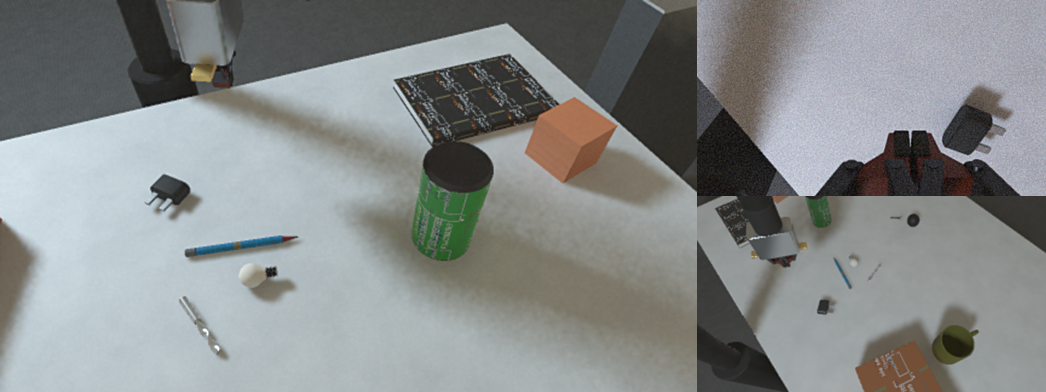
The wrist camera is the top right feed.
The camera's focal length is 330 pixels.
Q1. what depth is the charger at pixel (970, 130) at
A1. 0.259 metres

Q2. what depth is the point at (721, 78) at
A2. 0.269 metres

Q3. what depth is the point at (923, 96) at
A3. 0.267 metres

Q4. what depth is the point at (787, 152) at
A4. 0.306 metres

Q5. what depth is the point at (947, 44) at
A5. 0.243 metres

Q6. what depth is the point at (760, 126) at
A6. 0.292 metres

